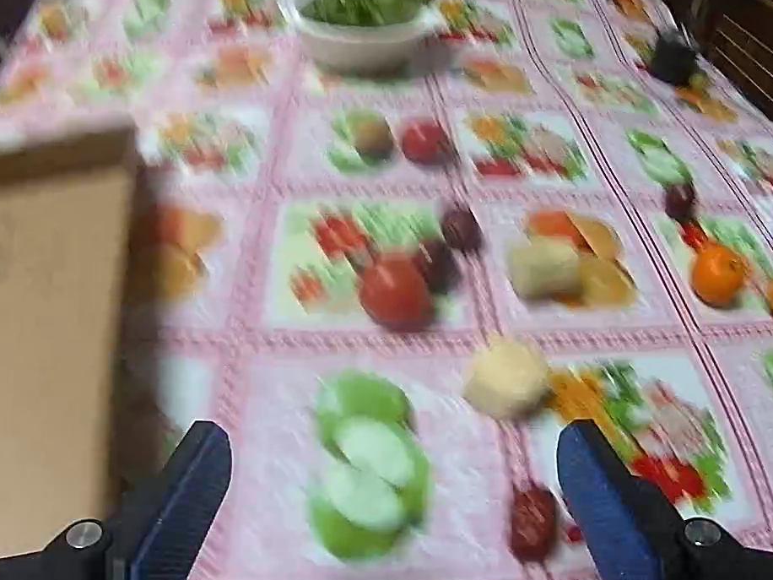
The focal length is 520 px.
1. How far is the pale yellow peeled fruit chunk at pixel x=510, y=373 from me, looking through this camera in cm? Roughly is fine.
21 cm
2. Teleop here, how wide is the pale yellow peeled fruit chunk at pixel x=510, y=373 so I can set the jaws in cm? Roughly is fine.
3 cm
